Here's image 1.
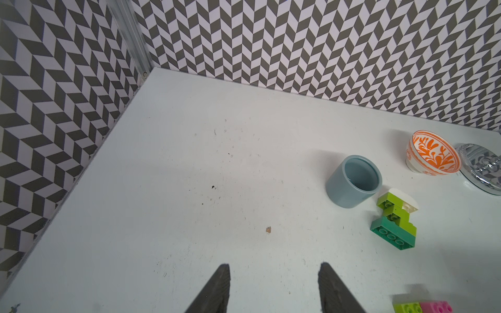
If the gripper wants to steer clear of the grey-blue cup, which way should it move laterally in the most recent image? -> Left.
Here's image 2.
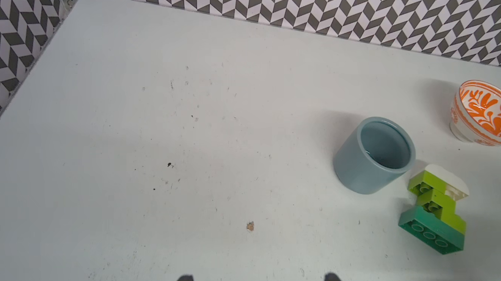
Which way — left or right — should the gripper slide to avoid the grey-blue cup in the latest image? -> Left.
